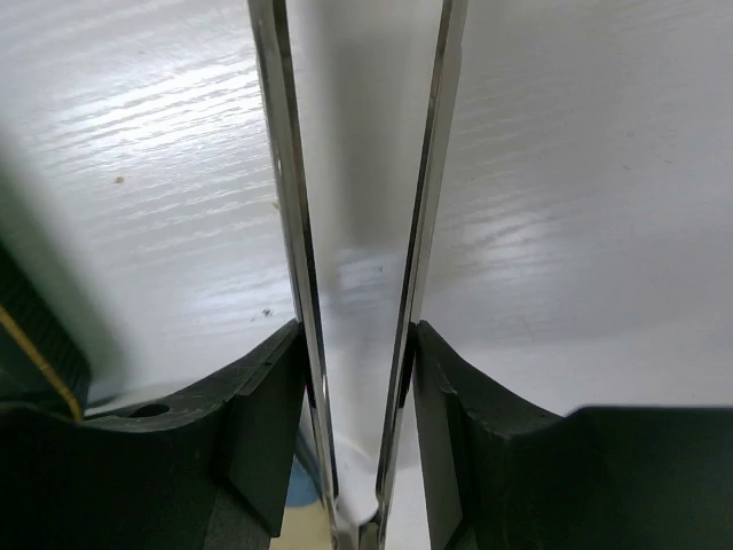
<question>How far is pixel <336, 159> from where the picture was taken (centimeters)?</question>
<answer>Estimated at 13.1 cm.</answer>
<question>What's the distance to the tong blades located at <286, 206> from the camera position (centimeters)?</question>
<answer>13.7 cm.</answer>
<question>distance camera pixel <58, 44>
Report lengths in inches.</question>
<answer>Roughly 4.5 in.</answer>
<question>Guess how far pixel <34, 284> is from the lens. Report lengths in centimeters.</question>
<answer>The depth is 15.4 cm.</answer>
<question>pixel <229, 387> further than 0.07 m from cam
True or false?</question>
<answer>True</answer>
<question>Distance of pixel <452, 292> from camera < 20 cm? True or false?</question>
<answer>True</answer>
